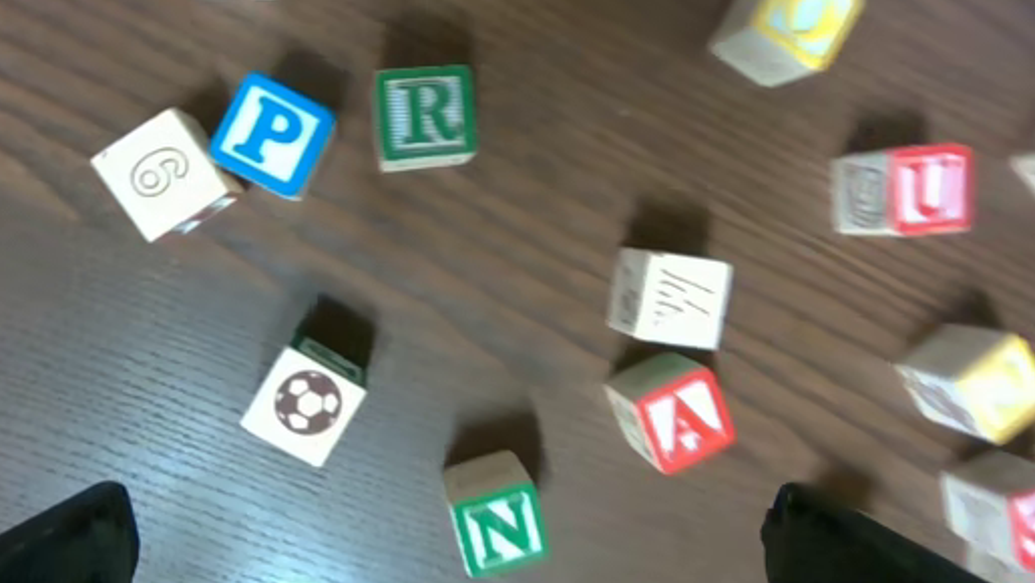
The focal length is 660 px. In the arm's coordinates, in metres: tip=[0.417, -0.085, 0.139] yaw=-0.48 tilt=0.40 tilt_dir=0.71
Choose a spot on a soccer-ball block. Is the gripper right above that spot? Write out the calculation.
Soccer-ball block: at (306, 403)
Going straight down, the gripper lands at: (382, 348)
Offset right in the image ~ -0.026 m
Offset up in the image ~ -0.013 m
Image right, in the arm's axes = (cos(yaw), sin(yaw)) = (cos(-0.48), sin(-0.48)) = (0.887, -0.462)
Image up, in the arm's axes = (-sin(yaw), cos(yaw)) = (0.462, 0.887)
Move = offset right * image right + offset up * image up = -0.026 * (0.887, -0.462) + (-0.013) * (0.462, 0.887) = (-0.029, 0.000) m
Goal = tip + move = (0.417, -0.085) + (-0.029, 0.000) = (0.388, -0.085) m
Distance to move = sqrt((-0.029)**2 + 0.000**2) = 0.029 m
Lined up (within 0.02 m)? 0.029 >= 0.02, so no
